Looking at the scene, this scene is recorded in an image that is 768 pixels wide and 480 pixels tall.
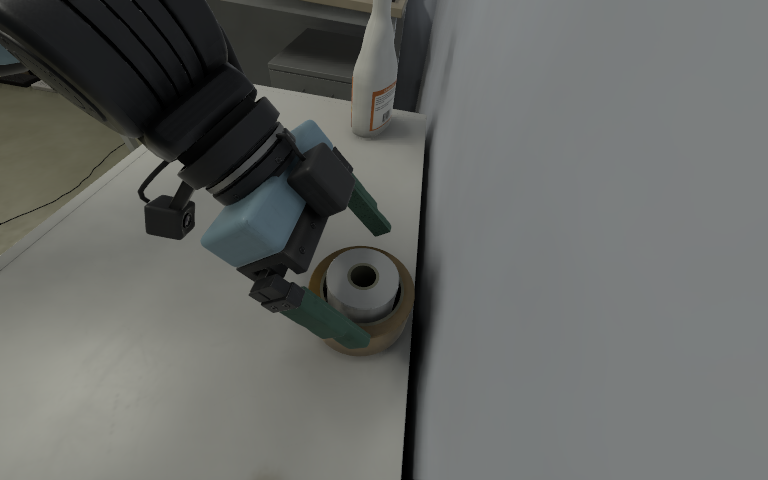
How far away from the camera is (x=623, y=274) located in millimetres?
70

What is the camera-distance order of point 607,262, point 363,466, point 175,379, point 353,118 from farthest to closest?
point 353,118
point 175,379
point 363,466
point 607,262

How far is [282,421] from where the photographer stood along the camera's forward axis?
243 millimetres

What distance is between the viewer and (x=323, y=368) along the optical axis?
274mm

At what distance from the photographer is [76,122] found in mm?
1767

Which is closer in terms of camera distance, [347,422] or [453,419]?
[453,419]

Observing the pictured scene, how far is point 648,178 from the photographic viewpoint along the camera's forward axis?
0.07m

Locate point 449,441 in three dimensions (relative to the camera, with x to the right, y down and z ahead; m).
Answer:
(0.038, 0.118, 0.170)

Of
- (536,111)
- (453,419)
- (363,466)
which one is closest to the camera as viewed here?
(536,111)

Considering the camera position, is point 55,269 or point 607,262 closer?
point 607,262

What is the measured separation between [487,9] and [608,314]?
0.31 m

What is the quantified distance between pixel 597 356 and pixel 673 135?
54mm

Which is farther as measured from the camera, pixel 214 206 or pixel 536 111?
pixel 214 206

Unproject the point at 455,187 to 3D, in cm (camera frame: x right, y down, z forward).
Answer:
(6.8, -5.0, 27.4)

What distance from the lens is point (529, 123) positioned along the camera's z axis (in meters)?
0.14

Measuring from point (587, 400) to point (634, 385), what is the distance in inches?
0.61

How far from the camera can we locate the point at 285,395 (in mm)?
256

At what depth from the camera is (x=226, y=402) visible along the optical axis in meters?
0.25

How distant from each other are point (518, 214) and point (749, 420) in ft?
0.32

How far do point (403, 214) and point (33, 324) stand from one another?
403mm

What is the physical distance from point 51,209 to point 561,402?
201.9 cm

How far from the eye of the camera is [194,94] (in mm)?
151

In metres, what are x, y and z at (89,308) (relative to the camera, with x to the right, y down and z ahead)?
(-0.289, 0.067, 0.284)
